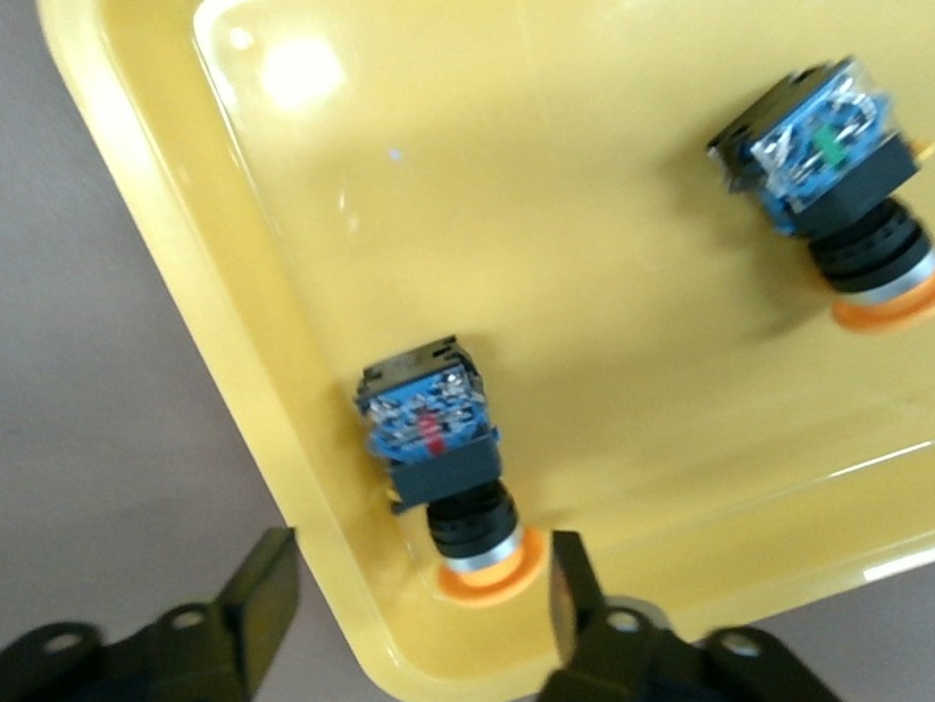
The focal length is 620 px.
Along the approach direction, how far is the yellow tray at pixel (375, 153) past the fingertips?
Looking down the gripper's axis, the fingertips are behind the yellow tray by 32 millimeters.
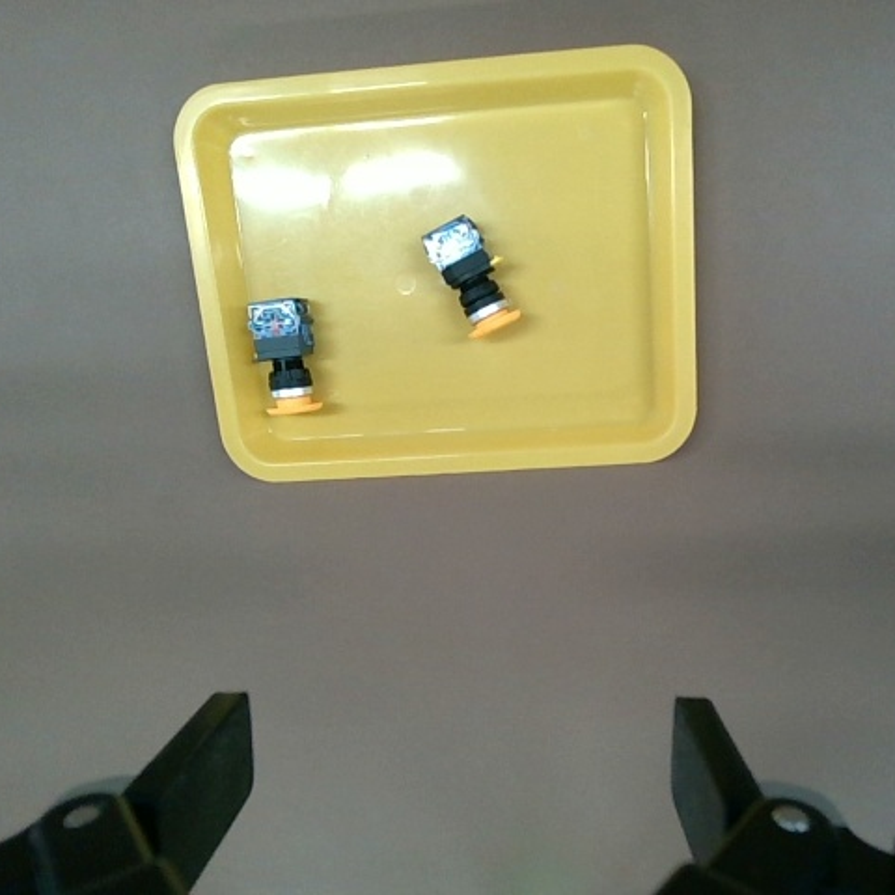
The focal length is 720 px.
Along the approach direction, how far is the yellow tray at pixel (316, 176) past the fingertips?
Looking down the gripper's axis, the fingertips are behind the yellow tray by 357 millimeters.
